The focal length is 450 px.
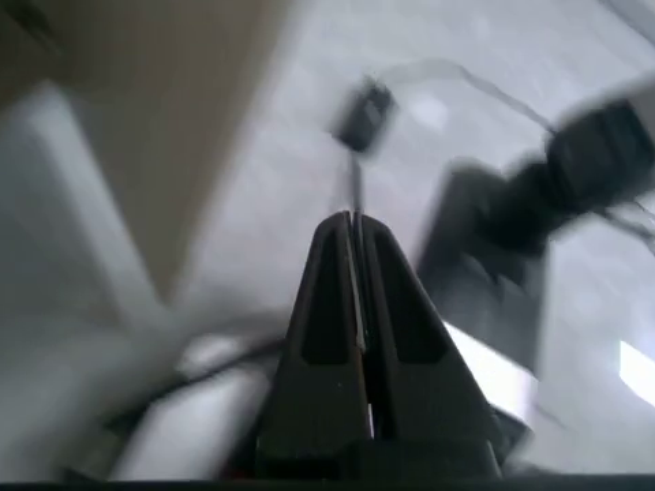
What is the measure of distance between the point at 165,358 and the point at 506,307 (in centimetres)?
56.6

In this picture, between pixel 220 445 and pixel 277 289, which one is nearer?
pixel 220 445

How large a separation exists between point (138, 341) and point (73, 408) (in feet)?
0.44

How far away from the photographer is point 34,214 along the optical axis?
0.72 meters

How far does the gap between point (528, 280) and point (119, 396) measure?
2.032 ft

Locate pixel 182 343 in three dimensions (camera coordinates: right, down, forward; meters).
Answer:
(-0.252, 0.169, 0.766)

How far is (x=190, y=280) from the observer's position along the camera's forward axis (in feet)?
2.65

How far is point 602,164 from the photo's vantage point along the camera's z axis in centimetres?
36.3

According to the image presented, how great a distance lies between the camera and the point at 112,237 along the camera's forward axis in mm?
773

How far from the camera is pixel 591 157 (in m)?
0.37

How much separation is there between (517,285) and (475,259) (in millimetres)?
51

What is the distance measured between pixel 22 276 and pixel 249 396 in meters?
0.43

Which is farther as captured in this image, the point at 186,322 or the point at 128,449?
the point at 186,322

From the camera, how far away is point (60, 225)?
0.74 metres

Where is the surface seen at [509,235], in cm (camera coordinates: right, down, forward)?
(18.2, -1.0, 45.0)

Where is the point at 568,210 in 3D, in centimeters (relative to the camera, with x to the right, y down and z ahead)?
(21.3, -3.1, 39.7)

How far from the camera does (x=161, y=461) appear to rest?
46.0 centimetres

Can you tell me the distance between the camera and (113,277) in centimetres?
75.2

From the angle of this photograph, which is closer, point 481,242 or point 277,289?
point 481,242

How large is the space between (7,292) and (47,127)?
30.3 cm

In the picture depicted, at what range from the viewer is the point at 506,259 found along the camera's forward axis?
17.71 inches
